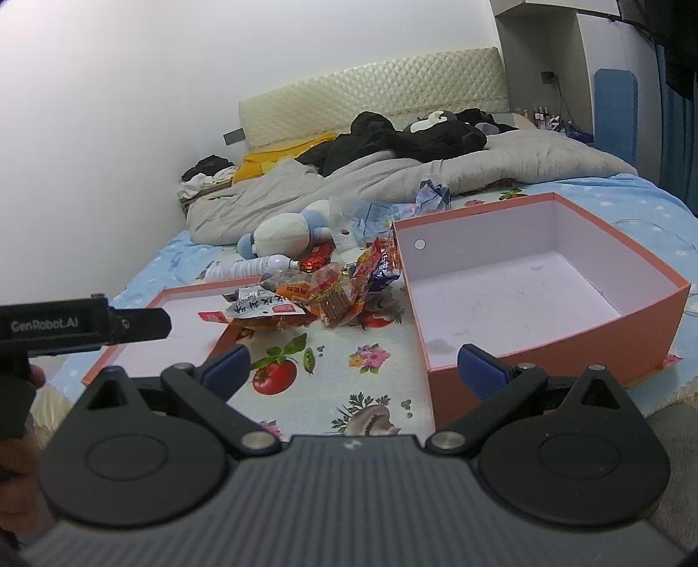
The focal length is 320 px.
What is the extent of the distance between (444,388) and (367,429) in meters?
0.140

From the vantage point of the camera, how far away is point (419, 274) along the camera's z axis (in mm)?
574

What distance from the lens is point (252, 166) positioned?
1.904 m

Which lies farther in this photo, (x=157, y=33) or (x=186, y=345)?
(x=157, y=33)

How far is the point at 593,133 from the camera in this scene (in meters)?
1.457

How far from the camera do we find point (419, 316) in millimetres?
487

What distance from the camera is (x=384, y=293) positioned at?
0.569m

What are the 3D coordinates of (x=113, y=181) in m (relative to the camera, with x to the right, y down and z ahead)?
(-1.342, -0.497, 1.383)

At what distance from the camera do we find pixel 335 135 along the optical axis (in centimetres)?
200.9

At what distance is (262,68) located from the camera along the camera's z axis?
6.236ft

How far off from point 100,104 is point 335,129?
1532 millimetres

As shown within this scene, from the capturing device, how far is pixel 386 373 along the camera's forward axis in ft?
1.317

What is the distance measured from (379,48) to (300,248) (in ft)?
5.920

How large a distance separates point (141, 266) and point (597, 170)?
2.136m

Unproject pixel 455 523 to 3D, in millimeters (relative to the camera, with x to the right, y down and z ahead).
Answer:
(15, 37, 35)

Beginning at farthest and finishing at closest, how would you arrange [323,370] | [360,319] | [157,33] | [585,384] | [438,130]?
[157,33], [438,130], [360,319], [323,370], [585,384]

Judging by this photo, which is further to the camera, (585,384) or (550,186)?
(550,186)

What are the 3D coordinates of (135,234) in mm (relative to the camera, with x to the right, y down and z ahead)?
(-1256, -205, 1539)

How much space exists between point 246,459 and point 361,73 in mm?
2222

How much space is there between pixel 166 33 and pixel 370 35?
1.629 m

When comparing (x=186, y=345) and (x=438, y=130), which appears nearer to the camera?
(x=186, y=345)

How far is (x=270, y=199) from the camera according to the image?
3.675 feet

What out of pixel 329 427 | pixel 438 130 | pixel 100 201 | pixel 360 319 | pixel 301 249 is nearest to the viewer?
pixel 329 427
